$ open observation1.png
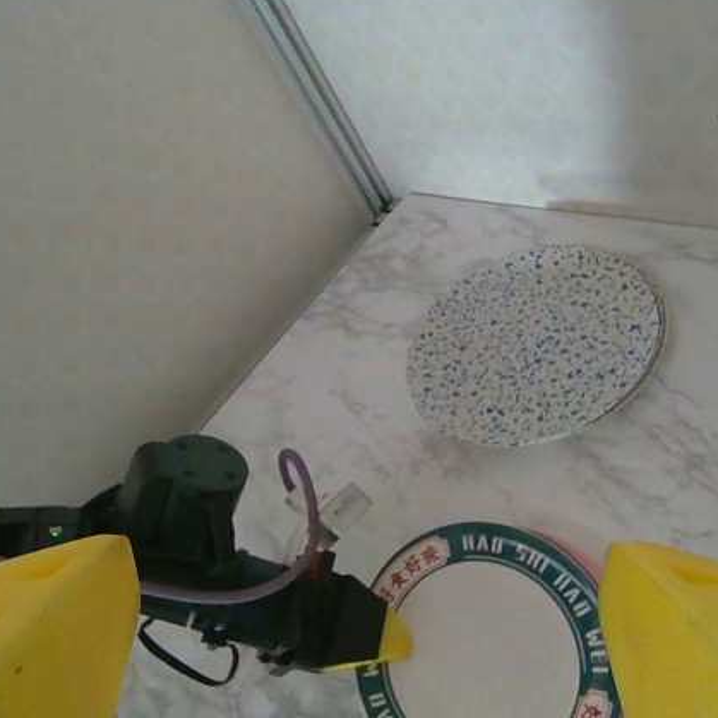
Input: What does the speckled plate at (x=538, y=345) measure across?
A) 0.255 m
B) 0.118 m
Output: A)
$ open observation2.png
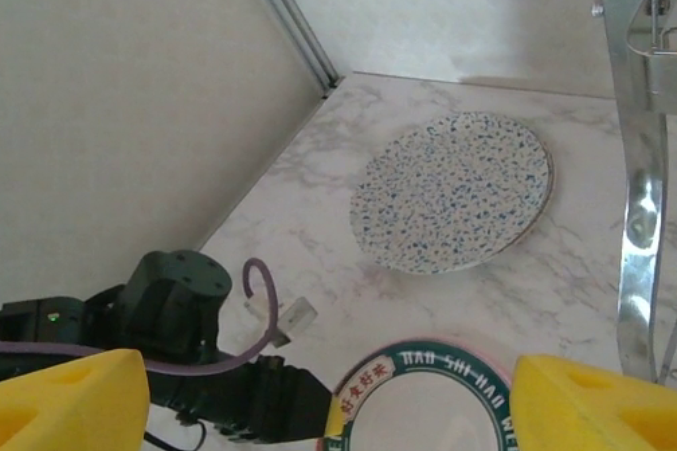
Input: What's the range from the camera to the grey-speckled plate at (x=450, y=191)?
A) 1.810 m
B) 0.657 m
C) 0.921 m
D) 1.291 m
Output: B)
